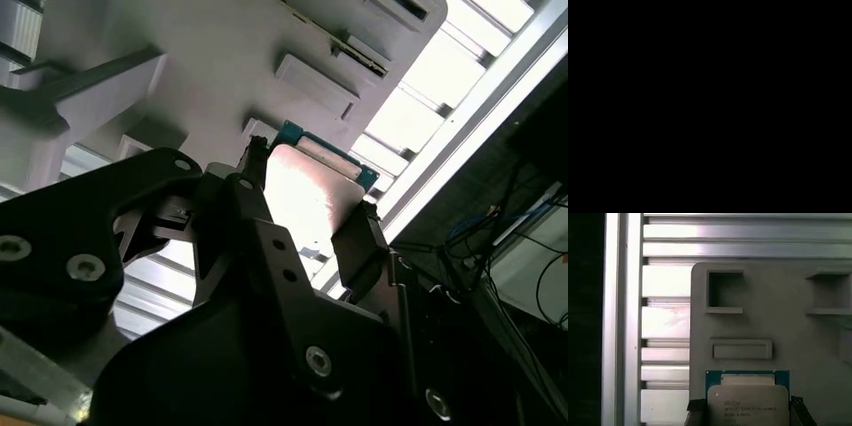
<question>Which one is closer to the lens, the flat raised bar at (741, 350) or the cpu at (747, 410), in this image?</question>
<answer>the cpu</answer>
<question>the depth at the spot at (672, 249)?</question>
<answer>278 mm</answer>
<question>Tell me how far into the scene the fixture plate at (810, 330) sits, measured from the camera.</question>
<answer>266 mm</answer>
